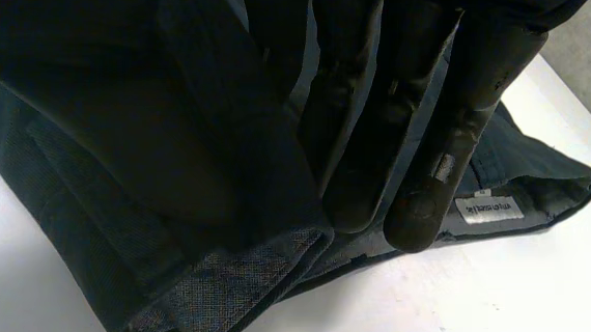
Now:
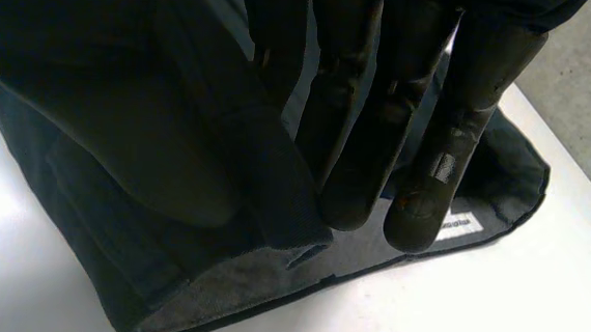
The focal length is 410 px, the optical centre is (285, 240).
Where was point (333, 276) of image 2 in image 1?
[364, 256]
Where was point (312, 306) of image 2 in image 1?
[345, 287]
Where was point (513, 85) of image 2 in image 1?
[541, 60]
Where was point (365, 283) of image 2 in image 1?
[401, 263]
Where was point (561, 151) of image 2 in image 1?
out of view
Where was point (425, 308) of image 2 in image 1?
[469, 291]
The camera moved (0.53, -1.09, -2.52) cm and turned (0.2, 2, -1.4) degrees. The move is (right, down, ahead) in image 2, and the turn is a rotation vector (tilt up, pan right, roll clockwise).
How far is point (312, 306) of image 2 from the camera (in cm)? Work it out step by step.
In image 1: (345, 287)
Lens distortion: small
Corrected for the turn = (345, 287) rotated by (-0.2, -2, 1.4) degrees = (329, 290)
Parallax in x = 329 - 312 = 17 px
Pixels from centre = 329 - 285 = 44 px
Depth = (focal length * move right - pixels from centre * move ahead) / parallax = (410 * 0.53 - 44 * (-2.52)) / 17 = (217.3 - (-110.88)) / 17 = 328.18 / 17 = 19.3 cm
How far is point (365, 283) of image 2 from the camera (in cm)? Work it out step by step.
In image 1: (401, 263)
Lens distortion: small
Corrected for the turn = (401, 263) rotated by (-0.2, -2, 1.4) degrees = (385, 267)
Parallax in x = 385 - 365 = 20 px
Pixels from centre = 385 - 285 = 100 px
Depth = (focal length * move right - pixels from centre * move ahead) / parallax = (410 * 0.53 - 100 * (-2.52)) / 20 = (217.3 - (-252)) / 20 = 469.3 / 20 = 23.5 cm
